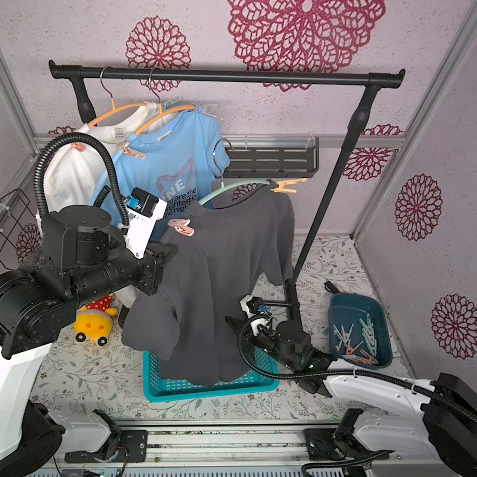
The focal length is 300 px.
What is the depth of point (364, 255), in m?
1.241
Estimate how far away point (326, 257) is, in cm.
117.1
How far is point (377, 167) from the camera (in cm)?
104.9
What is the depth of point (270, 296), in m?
1.050
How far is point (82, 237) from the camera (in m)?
0.324
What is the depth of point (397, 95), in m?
0.868
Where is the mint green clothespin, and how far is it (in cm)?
(165, 106), 69.3 cm
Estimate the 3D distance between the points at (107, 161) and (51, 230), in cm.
10.7
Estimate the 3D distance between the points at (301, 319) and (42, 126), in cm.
102.8
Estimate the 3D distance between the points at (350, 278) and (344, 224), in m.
0.265
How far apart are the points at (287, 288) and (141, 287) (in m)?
0.709
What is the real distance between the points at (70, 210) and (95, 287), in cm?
9.8
